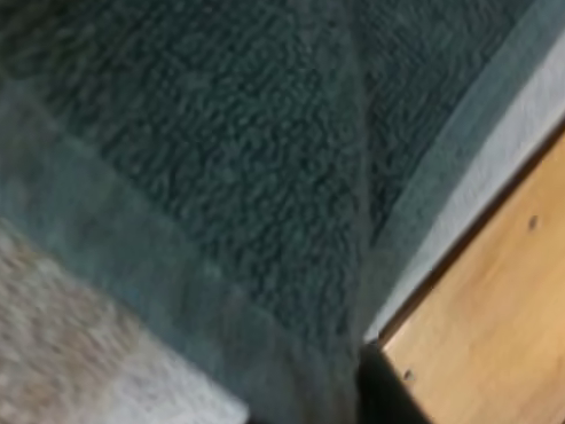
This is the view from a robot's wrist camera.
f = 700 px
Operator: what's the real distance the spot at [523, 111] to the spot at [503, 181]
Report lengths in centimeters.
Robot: 2.2 centimeters
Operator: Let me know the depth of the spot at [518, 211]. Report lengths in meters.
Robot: 0.222 meters
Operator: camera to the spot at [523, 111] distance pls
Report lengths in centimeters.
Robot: 20.6 centimeters
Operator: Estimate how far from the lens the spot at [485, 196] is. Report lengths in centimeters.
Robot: 21.0 centimeters
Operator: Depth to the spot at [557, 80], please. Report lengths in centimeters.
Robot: 20.9 centimeters
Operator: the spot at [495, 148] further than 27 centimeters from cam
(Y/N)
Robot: N
